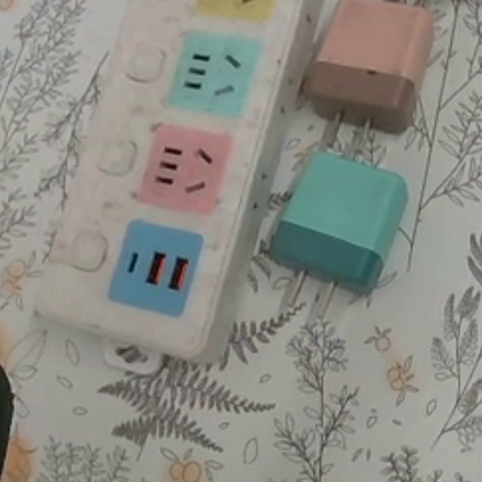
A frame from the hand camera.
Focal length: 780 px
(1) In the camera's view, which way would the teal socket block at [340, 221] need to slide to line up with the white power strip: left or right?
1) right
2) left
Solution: 2
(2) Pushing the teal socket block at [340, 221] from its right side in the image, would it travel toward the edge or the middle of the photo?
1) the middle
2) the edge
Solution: 1
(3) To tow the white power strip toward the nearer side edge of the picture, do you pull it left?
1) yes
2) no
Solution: 1
